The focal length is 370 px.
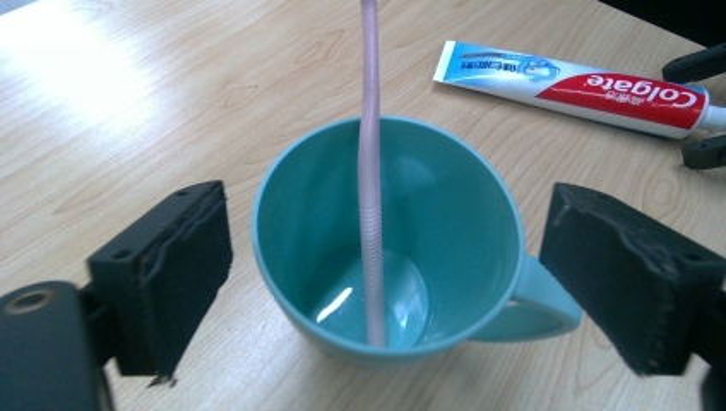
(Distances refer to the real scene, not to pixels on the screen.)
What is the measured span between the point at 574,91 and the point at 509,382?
0.683 feet

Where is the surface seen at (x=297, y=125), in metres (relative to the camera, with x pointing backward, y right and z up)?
(-0.269, -0.048, 0.058)

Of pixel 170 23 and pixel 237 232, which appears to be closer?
pixel 237 232

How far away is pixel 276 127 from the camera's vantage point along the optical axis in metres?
0.27

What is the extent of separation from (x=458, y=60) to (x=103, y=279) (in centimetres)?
29.4

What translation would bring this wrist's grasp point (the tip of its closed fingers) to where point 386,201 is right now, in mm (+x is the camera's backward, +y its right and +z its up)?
(-69, 1, 4)

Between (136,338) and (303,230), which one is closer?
(136,338)

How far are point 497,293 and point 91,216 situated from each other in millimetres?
235

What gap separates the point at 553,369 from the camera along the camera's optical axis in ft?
0.64

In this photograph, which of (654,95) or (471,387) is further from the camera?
(654,95)

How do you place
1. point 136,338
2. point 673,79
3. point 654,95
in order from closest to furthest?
point 136,338
point 654,95
point 673,79

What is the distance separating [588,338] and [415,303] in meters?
0.10

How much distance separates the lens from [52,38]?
298 mm

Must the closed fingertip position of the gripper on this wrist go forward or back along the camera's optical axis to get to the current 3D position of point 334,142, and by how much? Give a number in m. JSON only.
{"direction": "forward", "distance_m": 0.037}

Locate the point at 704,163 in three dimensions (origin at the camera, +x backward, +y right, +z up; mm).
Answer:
(-255, 236, 29)

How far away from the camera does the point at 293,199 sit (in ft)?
0.49

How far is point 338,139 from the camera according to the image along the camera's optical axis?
0.488 ft

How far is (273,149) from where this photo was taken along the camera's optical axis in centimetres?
25.6

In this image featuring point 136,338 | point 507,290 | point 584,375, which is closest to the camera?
point 136,338

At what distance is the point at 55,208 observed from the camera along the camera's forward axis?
0.22 m

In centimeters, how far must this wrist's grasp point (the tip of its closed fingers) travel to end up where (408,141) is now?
5.0

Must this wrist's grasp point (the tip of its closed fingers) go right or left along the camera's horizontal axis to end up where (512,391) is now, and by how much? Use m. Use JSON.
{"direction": "right", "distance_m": 0.067}

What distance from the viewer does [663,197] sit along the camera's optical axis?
257mm

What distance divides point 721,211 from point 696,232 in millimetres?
31

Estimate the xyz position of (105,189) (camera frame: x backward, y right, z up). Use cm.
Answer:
(-23.3, -16.3, 1.0)

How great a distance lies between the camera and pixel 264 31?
1.047 feet

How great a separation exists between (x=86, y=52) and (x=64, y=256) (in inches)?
7.05
